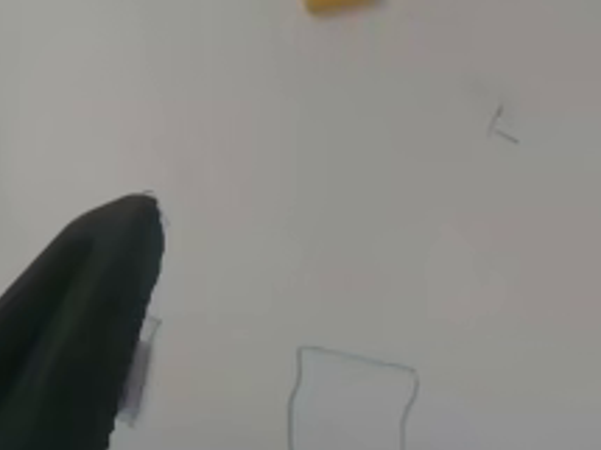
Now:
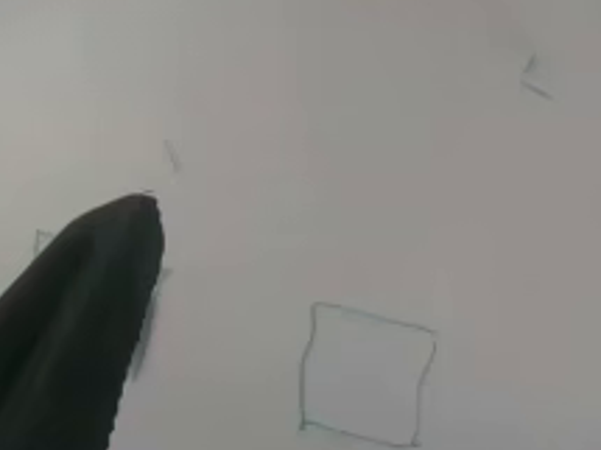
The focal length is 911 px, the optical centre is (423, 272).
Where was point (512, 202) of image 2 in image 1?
[486, 243]
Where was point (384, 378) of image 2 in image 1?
[368, 416]
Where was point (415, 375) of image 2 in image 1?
[397, 413]
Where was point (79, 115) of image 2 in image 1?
[74, 177]
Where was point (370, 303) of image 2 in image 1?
[352, 344]
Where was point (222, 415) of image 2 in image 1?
out of view
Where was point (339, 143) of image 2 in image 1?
[319, 194]
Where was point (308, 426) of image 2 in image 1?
out of view
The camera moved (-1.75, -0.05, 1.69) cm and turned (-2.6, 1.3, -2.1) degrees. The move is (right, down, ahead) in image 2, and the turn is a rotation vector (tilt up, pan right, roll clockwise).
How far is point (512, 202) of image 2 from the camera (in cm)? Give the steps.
Same point in image 1: (486, 243)
Lens distortion: small
With the camera's turn undone = (486, 243) rotated by (2.6, -1.3, 2.1) degrees = (467, 204)
Disparity in x = 467 - 512 = -45 px
Pixels from centre = 467 - 423 = 44 px
Depth = (focal length * move right - pixels from centre * move ahead) / disparity = (911 * (-1.75) - 44 * 1.69) / (-45) = (-1594.25 - 74.36) / (-45) = -1668.61 / (-45) = 37.1 cm
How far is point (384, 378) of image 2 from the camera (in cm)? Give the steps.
Same point in image 1: (368, 416)
Lens distortion: small
With the camera's turn undone = (368, 416) rotated by (2.6, -1.3, 2.1) degrees = (343, 372)
Disparity in x = 343 - 384 = -41 px
Pixels from centre = 343 - 423 = -80 px
Depth = (focal length * move right - pixels from centre * move ahead) / disparity = (911 * (-1.75) - (-80) * 1.69) / (-41) = (-1594.25 - (-135.2)) / (-41) = -1459.05 / (-41) = 35.6 cm
